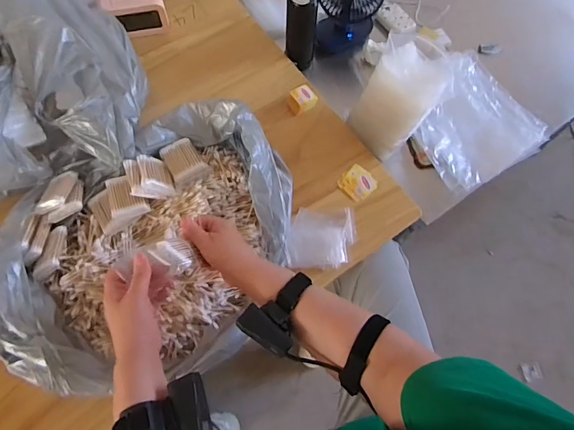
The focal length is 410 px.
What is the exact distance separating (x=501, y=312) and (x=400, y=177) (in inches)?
24.94

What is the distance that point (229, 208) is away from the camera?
705 millimetres

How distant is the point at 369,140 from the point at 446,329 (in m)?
0.658

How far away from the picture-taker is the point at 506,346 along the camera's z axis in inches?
46.64

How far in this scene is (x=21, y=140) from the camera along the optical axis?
0.718 meters

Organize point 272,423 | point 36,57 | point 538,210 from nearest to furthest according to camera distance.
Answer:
point 36,57, point 272,423, point 538,210

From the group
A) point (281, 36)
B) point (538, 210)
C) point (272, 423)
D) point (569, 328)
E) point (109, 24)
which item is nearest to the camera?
point (109, 24)

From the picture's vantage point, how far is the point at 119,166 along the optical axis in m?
0.696

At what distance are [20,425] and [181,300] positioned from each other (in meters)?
0.319

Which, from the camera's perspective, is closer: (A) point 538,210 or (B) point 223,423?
(B) point 223,423

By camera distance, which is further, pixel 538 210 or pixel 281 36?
pixel 538 210

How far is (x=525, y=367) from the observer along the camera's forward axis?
1.161m

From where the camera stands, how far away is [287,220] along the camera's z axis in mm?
722

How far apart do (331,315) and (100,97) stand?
519 millimetres

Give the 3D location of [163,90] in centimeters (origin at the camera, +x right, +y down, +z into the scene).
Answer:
(-26.6, -26.9, 89.9)

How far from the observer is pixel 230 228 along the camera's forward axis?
578 mm

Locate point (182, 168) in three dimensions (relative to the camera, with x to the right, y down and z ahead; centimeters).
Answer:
(-17.7, -7.8, 70.4)

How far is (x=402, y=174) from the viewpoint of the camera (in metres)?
0.921

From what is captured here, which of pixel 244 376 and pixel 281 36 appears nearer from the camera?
pixel 281 36

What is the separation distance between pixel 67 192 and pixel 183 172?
0.641 feet

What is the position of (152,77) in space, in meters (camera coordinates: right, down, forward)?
(-0.294, -0.303, 0.911)

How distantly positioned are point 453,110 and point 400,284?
0.436 m

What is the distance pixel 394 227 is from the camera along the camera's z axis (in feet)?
2.592
